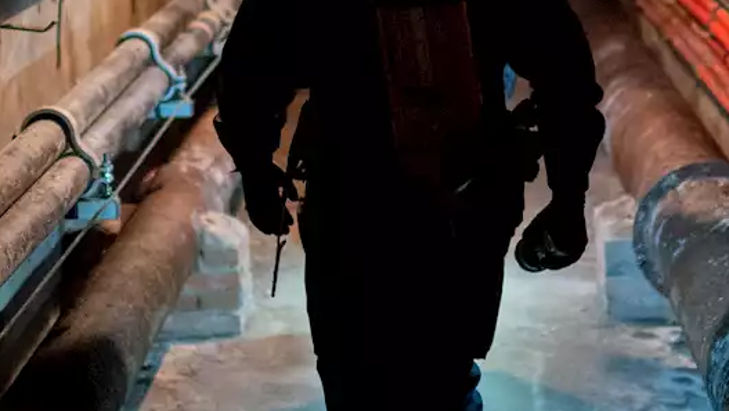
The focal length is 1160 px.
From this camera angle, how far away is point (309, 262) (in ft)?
11.2

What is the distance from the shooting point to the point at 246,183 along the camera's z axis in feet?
11.5

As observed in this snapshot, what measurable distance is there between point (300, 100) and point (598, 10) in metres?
2.65

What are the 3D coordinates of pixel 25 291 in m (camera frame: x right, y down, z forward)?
(-1.70, 0.43, 5.92)

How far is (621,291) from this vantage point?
5.76 m

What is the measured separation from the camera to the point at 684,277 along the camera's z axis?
15.3ft

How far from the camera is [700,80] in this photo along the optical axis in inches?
297

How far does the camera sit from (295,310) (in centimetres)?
607

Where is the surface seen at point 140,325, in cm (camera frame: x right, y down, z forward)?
(-88, 47, 463)

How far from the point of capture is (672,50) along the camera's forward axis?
27.6ft

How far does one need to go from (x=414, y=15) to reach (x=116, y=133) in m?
3.02

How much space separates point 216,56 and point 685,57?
343 centimetres

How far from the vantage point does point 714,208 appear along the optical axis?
4960mm

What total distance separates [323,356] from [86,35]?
4303 millimetres

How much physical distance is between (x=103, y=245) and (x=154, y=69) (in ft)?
3.46

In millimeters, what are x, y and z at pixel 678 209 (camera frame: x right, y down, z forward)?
(1400, 18, 5117)

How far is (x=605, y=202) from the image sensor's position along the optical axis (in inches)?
242
